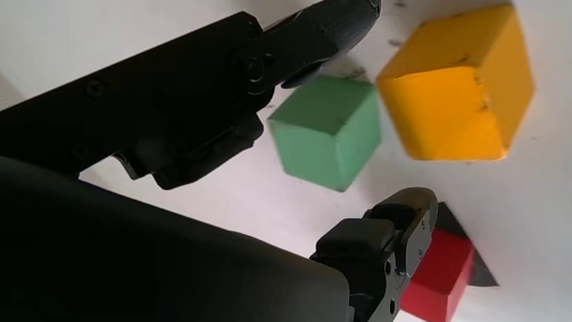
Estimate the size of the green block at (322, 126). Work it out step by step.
Actual size ~ 6.7 cm
Opposite edges: (275, 111), (376, 145)
Size in pixels = sqrt((376 - 275)**2 + (145 - 111)**2) = 107 px
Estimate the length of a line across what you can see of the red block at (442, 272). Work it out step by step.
Actual size ~ 6.1 cm
Opposite edges: (422, 317), (460, 237)
Size in pixels = sqrt((460 - 422)**2 + (317 - 237)**2) = 89 px
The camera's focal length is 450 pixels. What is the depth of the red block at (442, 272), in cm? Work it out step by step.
Distance = focal length * actual size / size in pixels = 450 * 6.1 / 89 = 30.8 cm
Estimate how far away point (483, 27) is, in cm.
18.3
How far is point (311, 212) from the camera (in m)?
0.39
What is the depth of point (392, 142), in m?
0.28
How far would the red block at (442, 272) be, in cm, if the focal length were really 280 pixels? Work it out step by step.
Distance = focal length * actual size / size in pixels = 280 * 6.1 / 89 = 19.2 cm
